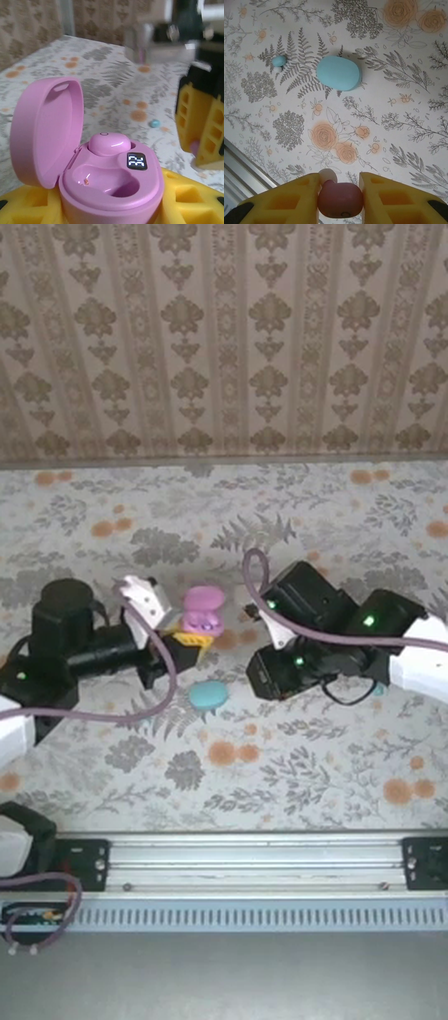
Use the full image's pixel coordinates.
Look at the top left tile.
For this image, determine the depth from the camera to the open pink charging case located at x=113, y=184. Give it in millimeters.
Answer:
71mm
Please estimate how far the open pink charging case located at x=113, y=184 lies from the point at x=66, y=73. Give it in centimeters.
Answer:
52.6cm
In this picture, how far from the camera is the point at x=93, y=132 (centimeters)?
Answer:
38.9cm
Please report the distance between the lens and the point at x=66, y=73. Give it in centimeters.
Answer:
55.7cm
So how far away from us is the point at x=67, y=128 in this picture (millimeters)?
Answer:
97mm
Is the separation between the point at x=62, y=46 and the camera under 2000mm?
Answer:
yes
